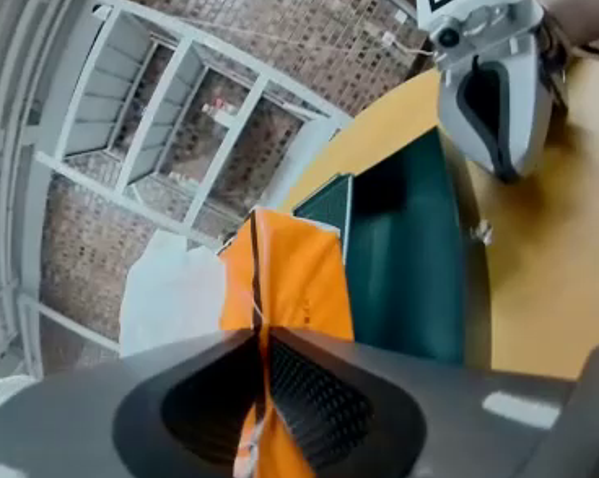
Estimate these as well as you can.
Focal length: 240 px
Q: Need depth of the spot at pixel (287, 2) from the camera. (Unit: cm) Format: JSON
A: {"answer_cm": 124.0}
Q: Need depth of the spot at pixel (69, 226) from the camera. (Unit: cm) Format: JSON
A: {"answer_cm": 157.4}
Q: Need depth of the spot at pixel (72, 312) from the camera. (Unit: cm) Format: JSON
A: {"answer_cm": 195.9}
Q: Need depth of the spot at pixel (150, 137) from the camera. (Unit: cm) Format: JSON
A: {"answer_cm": 113.1}
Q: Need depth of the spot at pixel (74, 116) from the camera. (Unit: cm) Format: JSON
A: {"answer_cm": 81.3}
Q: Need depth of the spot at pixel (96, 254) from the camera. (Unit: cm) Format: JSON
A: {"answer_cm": 174.1}
